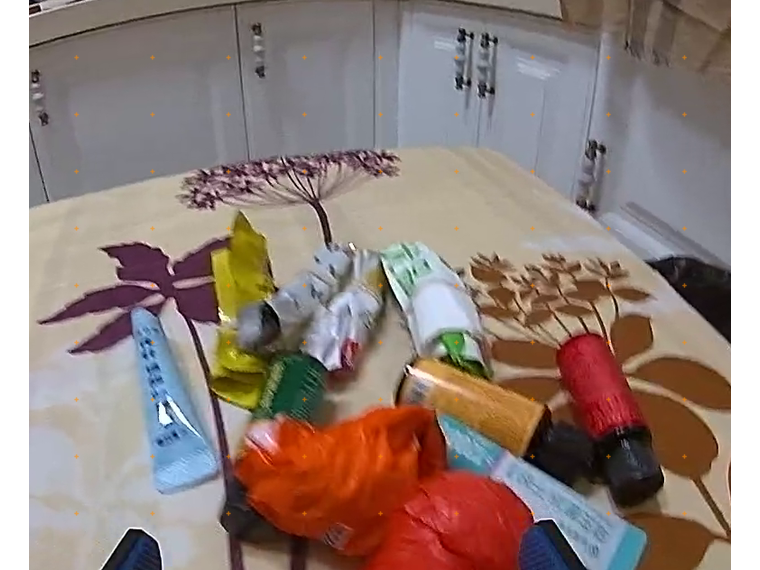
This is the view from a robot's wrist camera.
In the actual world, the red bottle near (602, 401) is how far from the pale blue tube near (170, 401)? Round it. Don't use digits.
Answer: Sixteen centimetres
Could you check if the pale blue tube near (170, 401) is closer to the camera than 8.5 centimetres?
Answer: No
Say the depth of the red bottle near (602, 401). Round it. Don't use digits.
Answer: Eighteen centimetres
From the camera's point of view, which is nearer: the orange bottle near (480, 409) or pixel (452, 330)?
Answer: The orange bottle near (480, 409)
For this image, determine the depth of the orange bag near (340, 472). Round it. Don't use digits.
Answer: Fourteen centimetres
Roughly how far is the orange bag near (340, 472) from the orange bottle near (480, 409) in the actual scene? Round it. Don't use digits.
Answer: Six centimetres
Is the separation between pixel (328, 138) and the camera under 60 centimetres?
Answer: No
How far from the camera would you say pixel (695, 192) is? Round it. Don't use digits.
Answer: Fifty-nine centimetres
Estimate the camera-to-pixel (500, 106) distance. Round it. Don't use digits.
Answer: Ninety centimetres
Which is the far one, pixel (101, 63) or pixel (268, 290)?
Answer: Pixel (101, 63)
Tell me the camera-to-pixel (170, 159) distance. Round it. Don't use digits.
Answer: One hundred seven centimetres
